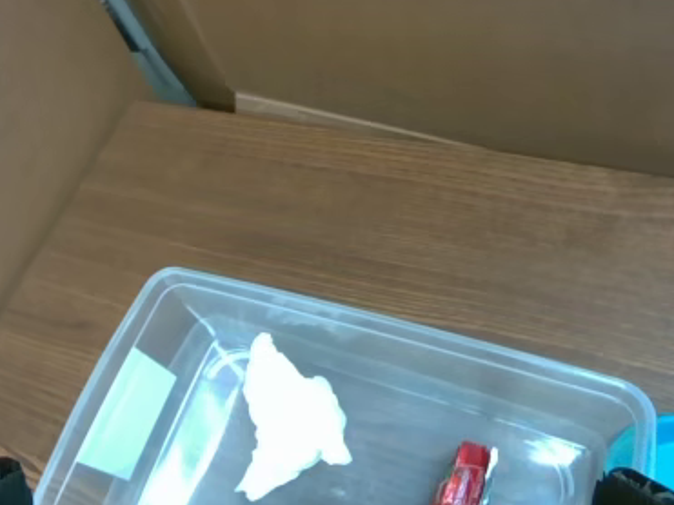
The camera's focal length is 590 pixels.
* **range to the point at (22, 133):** 55.3 cm
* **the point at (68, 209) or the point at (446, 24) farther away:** The point at (68, 209)
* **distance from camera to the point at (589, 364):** 41.8 cm
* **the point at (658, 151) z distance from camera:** 47.5 cm
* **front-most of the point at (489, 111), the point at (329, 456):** The point at (329, 456)
